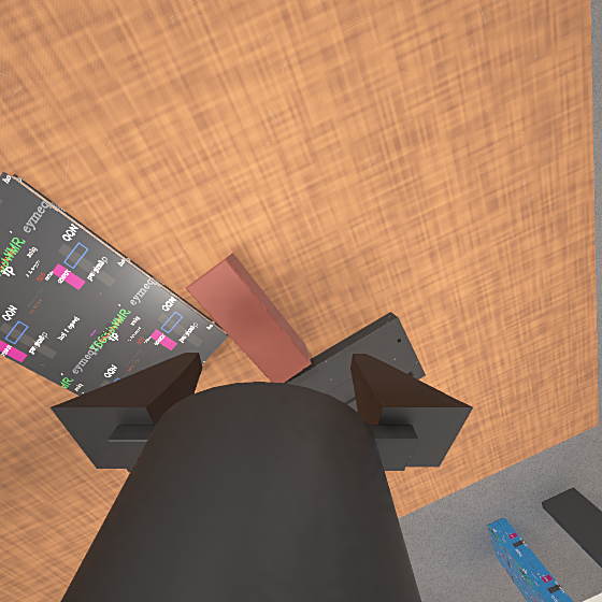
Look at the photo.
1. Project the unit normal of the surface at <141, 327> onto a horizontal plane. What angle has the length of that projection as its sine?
0 degrees.
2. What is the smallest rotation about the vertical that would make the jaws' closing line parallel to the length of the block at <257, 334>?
54 degrees.
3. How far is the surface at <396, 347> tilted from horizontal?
1 degree.
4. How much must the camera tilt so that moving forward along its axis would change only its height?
19 degrees.
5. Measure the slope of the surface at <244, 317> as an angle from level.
0 degrees.
